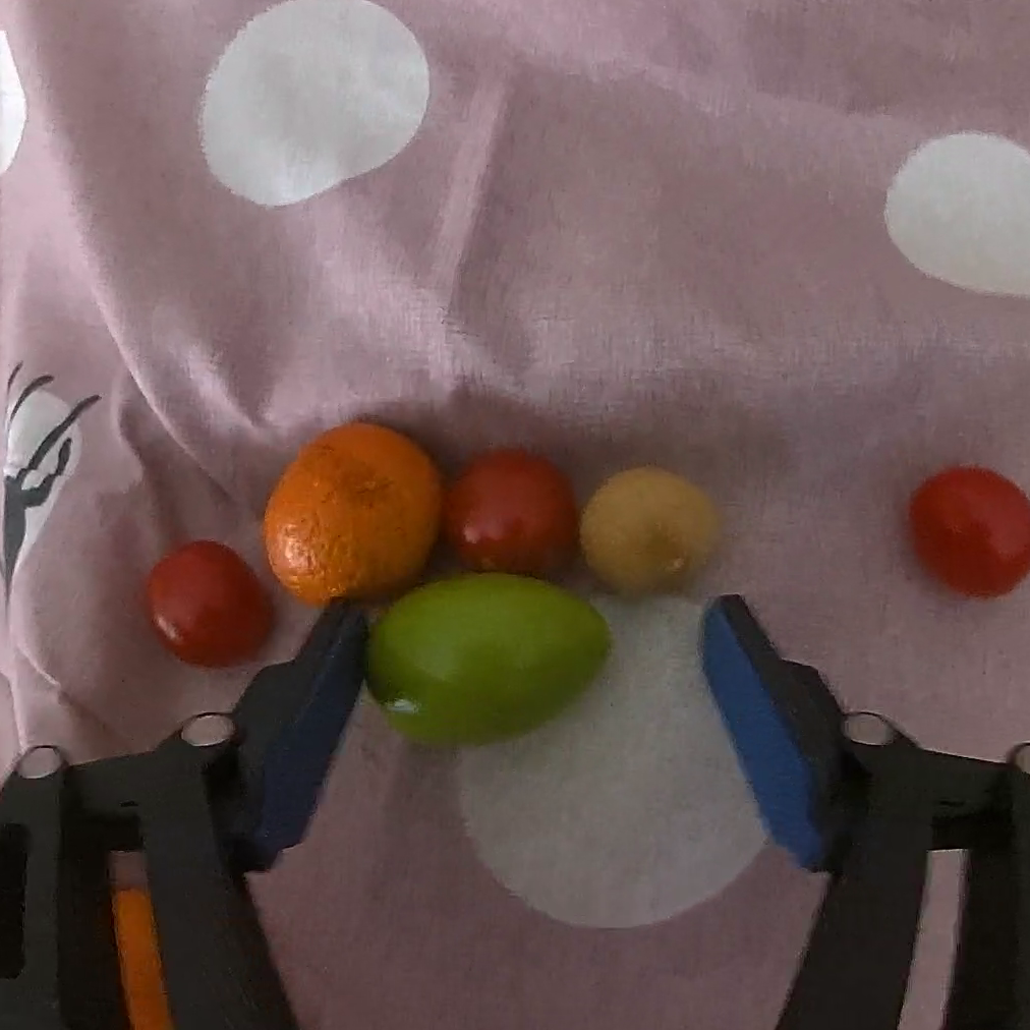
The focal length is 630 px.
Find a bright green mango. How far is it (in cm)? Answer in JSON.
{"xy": [489, 654], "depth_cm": 10.1}
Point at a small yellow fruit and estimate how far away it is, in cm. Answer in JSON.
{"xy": [649, 530], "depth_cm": 11.4}
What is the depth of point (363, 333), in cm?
13.4
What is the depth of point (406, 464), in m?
0.124
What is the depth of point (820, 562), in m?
0.121
